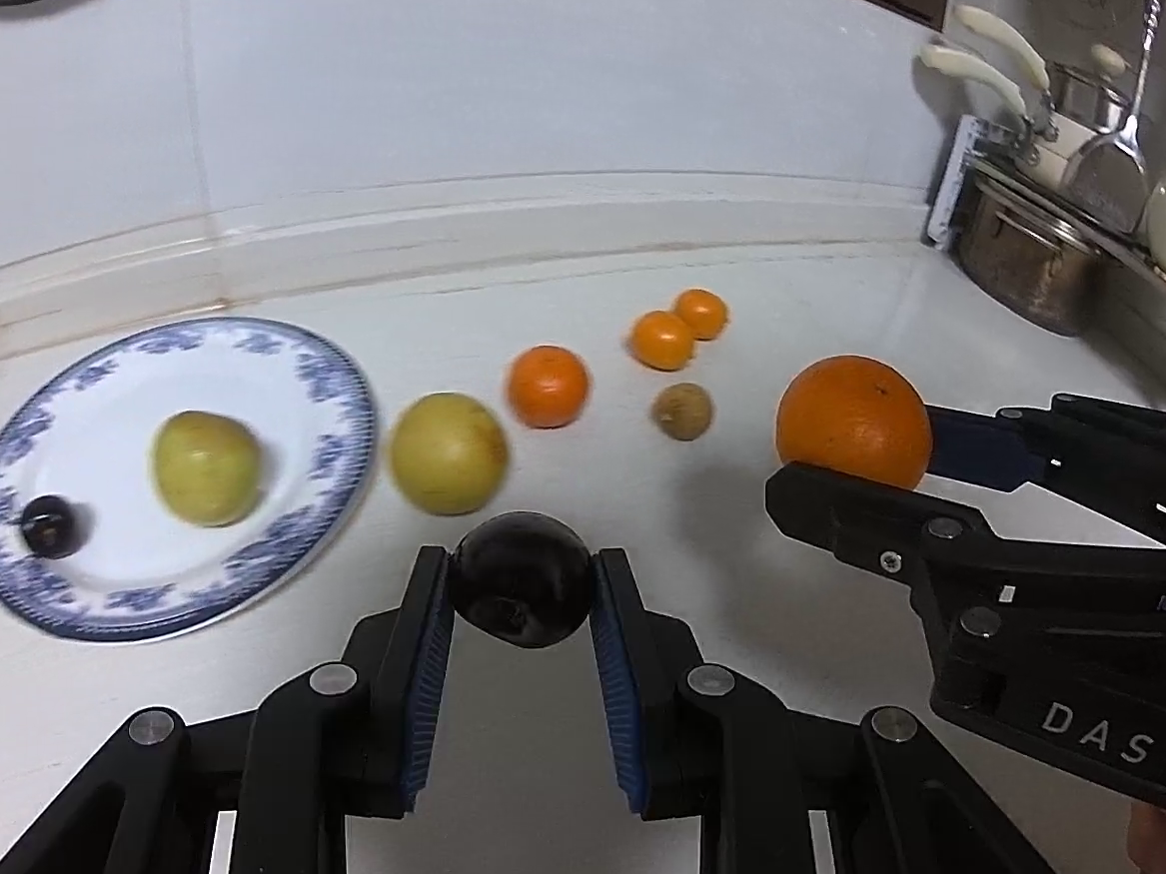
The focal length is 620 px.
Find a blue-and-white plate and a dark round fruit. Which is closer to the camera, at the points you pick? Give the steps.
Blue-and-white plate: at (147, 571), depth ≈ 21.0 cm
Dark round fruit: at (519, 576), depth ≈ 10.9 cm
Compare the depths: 10.9 < 21.0
Answer: dark round fruit
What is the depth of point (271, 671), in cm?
18.9
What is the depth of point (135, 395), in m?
0.291
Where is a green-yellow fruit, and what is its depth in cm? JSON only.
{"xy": [203, 458], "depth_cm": 21.2}
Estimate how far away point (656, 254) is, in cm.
46.5
